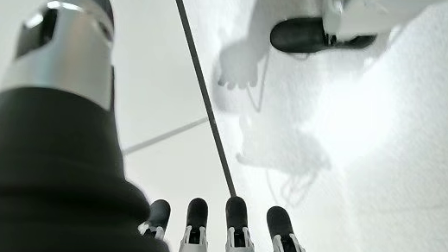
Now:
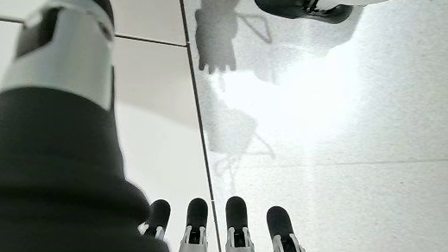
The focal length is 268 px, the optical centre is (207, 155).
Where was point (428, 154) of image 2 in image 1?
out of view
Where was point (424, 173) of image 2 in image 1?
out of view
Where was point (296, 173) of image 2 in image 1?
[338, 223]
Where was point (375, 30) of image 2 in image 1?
[401, 75]
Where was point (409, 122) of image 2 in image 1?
out of view
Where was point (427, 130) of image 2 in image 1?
out of view
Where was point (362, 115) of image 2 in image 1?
[401, 159]
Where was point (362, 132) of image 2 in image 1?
[405, 176]
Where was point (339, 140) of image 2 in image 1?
[380, 186]
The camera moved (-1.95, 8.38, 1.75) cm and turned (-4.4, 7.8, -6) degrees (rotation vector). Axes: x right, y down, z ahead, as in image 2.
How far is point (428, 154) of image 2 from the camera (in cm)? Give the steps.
Same point in image 1: out of view, so can't triangulate
Depth ≈ 57.8 cm
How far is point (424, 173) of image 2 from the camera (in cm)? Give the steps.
Same point in image 1: out of view, so can't triangulate
Depth ≈ 59.1 cm
